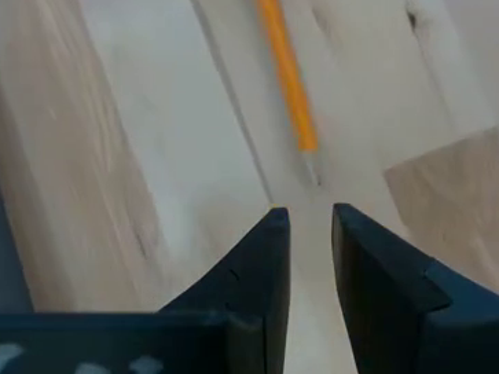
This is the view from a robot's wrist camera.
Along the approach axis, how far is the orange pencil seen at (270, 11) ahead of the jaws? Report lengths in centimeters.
8.6
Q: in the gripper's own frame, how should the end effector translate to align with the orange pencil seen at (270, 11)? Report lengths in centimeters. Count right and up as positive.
[-0.9, 4.6]
